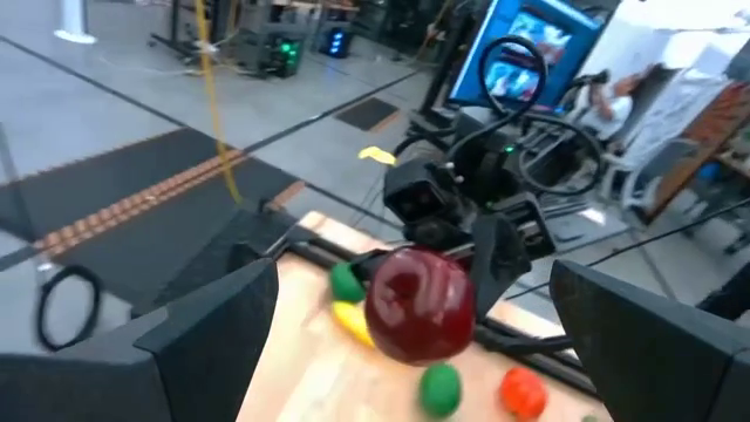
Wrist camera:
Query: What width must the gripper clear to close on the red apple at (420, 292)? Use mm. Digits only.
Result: 70
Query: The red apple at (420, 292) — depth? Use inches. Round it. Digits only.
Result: 9
